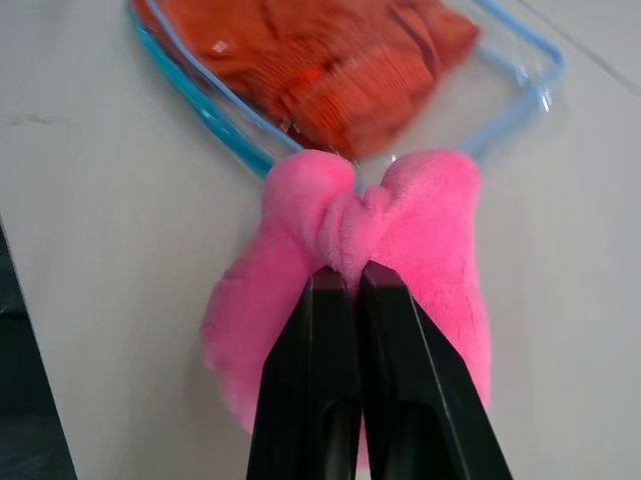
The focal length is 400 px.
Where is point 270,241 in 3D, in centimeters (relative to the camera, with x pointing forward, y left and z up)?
(11.1, 1.3, -0.1)

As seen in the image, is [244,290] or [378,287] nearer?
[378,287]

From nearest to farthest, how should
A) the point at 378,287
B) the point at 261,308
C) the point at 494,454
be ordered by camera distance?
the point at 494,454
the point at 378,287
the point at 261,308

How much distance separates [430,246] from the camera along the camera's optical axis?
10.6cm

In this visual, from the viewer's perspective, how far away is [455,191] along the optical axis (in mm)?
116

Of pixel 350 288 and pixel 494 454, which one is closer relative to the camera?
pixel 494 454

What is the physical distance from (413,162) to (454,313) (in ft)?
0.15

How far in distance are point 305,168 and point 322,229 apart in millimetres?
28

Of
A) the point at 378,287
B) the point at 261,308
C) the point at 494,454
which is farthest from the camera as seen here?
the point at 261,308

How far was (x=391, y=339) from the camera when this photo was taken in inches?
2.55

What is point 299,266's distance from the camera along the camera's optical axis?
0.10 m

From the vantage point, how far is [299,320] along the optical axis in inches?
2.77

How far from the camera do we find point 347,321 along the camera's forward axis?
68 millimetres

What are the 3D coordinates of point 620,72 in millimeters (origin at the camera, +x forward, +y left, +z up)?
(287, -222, 122)

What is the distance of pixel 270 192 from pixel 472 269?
0.207ft

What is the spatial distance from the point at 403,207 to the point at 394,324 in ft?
0.14

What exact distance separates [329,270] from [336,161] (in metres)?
0.05

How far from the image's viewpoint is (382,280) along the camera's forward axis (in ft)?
0.26

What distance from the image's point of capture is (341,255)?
0.292 feet

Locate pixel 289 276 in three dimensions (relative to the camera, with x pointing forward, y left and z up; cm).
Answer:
(10.2, 0.7, -0.9)

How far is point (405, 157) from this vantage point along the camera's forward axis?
0.12 metres
